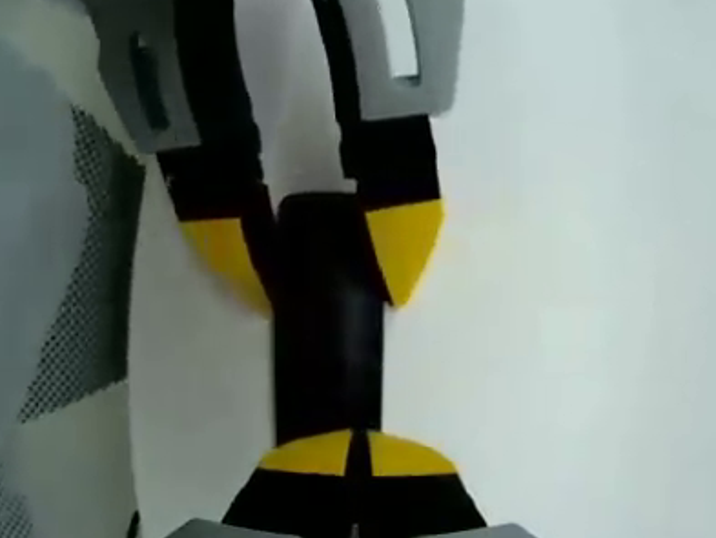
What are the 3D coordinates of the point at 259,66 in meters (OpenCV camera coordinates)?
(-0.046, -0.094, 0.158)

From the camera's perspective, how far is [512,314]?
137mm

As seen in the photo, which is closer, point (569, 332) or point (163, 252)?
point (569, 332)

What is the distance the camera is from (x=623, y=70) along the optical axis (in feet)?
0.444

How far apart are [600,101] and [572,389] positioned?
12.5cm

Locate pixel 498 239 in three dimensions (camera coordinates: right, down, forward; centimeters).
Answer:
(5.3, -1.1, 14.0)

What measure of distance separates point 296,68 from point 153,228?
0.098m

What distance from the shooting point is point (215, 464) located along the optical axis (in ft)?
0.481

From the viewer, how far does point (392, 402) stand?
0.141 m

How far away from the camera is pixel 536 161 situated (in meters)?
0.140

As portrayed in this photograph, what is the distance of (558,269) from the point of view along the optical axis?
13.6 centimetres

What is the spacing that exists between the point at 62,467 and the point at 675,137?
1.154 metres

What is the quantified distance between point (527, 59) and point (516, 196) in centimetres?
6.7

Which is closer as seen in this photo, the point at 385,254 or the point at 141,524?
the point at 385,254

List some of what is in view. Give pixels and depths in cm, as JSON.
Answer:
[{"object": "remote", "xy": [328, 341], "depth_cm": 13.5}]

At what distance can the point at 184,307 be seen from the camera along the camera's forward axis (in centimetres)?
15.3

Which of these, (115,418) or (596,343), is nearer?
(596,343)

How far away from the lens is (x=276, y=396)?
138mm
